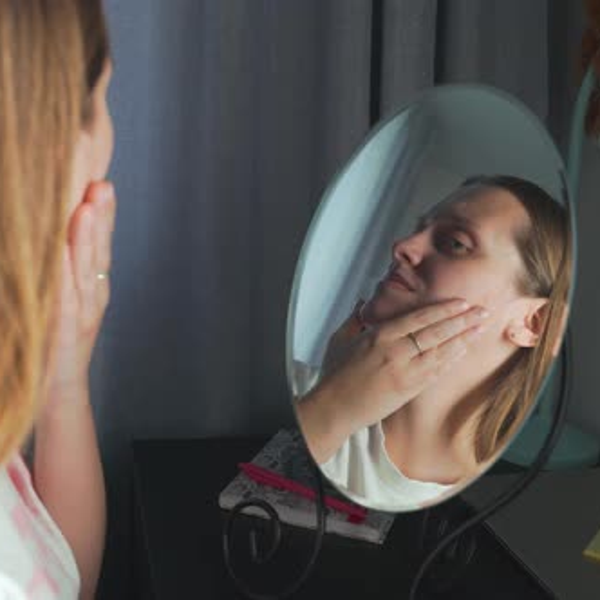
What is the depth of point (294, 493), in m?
0.887
